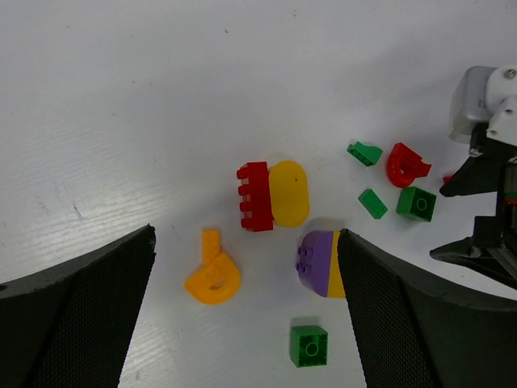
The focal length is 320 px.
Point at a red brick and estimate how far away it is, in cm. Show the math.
Pixel: (256, 196)
Opposite edges: (252, 163), (258, 231)
Apparent span = √((258 − 252)² + (231 − 163)²) = 68 px
Real span ≈ 6.3 cm
Distance = focal length × real span ÷ apparent span = 320 × 6.3 ÷ 68 = 29.6 cm
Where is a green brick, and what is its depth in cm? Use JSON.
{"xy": [308, 346], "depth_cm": 31.0}
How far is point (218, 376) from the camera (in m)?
0.30
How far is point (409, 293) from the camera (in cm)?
7.7
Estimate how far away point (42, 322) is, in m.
0.07
